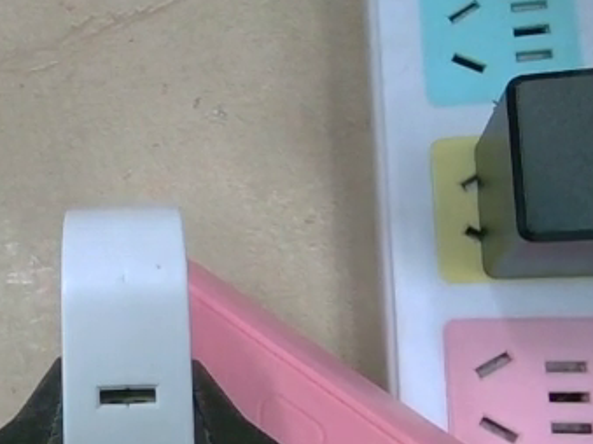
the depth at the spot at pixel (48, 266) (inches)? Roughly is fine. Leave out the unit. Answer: 9
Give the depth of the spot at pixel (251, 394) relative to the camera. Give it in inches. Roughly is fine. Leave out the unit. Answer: 6
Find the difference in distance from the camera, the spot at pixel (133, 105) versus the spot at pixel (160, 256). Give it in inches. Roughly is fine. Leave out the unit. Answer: 5
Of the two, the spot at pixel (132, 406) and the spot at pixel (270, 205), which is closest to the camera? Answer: spot at pixel (132, 406)
